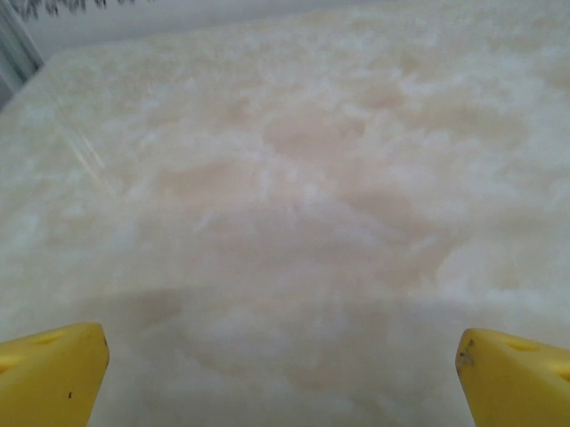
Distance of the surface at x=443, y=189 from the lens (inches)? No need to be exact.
8 in
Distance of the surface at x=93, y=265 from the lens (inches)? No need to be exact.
8 in
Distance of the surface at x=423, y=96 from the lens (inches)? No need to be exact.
10 in
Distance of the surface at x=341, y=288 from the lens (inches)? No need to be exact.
6 in
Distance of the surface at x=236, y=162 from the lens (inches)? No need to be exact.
9 in
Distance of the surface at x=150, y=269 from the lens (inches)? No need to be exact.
7 in
